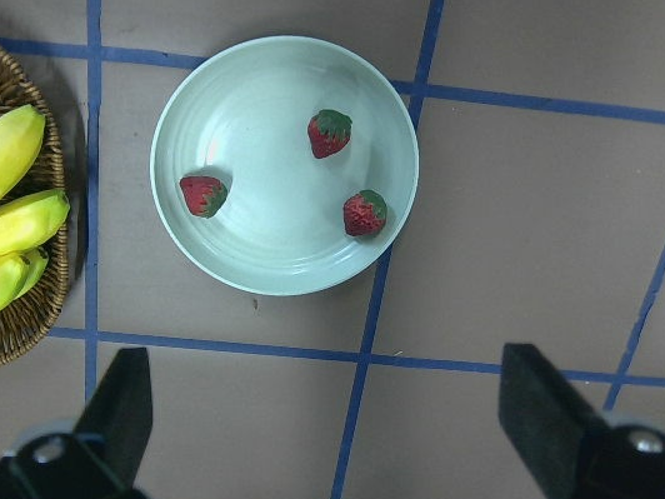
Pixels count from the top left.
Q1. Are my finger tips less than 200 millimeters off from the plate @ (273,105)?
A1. No.

